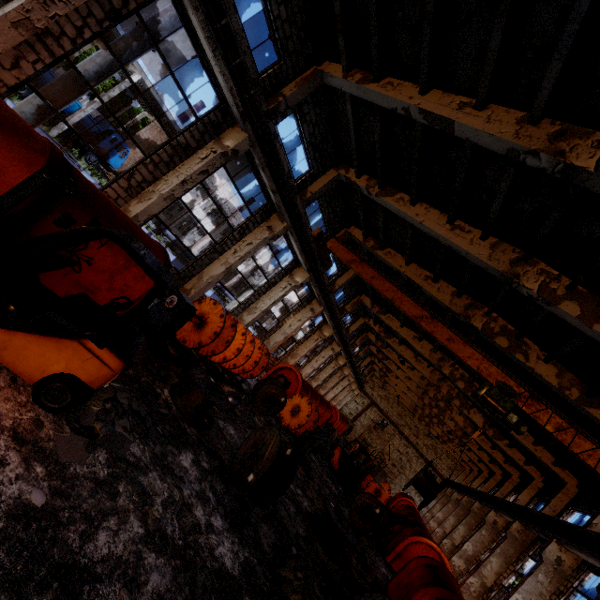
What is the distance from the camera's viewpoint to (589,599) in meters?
11.0

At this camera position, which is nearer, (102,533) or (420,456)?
(102,533)

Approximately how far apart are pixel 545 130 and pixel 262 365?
492 inches

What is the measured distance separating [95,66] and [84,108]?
18.3 meters

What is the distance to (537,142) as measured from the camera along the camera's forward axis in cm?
683

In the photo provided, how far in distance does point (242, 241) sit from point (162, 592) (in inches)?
474

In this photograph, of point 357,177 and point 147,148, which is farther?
point 147,148

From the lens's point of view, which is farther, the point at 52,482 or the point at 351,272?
the point at 351,272

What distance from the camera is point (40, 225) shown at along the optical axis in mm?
5098

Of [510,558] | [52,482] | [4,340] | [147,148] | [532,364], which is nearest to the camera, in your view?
[52,482]

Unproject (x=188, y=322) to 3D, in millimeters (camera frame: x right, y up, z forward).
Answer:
(-3992, -825, 10781)

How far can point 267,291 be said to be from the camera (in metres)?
17.7

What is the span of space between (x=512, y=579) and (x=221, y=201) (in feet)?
124

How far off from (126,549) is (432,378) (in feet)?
85.9

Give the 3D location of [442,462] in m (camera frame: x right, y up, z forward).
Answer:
(19.68, -22.53, 41.56)

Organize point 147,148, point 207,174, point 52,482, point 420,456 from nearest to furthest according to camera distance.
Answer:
point 52,482, point 207,174, point 147,148, point 420,456

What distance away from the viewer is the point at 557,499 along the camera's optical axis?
56.2ft

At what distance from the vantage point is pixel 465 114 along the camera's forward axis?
307 inches

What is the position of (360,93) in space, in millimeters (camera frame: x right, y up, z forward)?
(1981, 6772, 9828)

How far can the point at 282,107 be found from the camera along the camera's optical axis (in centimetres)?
1055

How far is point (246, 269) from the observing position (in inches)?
1740

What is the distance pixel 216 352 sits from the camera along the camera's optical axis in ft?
36.0

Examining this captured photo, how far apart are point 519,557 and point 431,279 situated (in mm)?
15881
